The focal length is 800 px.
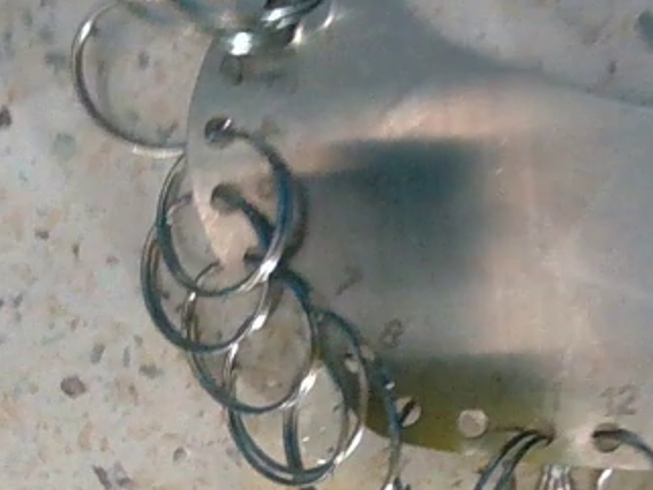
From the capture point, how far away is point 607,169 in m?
0.112

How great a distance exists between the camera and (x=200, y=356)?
118 mm

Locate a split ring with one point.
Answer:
(503, 470)

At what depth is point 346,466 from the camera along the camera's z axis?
0.394 ft

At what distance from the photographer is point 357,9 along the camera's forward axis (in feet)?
0.365

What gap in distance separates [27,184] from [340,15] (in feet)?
0.166

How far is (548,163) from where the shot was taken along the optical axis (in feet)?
0.369

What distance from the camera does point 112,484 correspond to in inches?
4.82

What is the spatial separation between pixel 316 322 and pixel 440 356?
0.063 feet

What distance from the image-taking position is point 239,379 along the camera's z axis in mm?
119

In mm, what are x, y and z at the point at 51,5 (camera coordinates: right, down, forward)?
(-38, -33, 114)

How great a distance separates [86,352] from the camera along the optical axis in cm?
12.0

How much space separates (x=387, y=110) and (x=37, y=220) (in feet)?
0.172

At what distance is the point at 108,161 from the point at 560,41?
6.6 cm

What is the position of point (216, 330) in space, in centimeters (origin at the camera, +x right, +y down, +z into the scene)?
(-1.6, 1.3, 11.9)
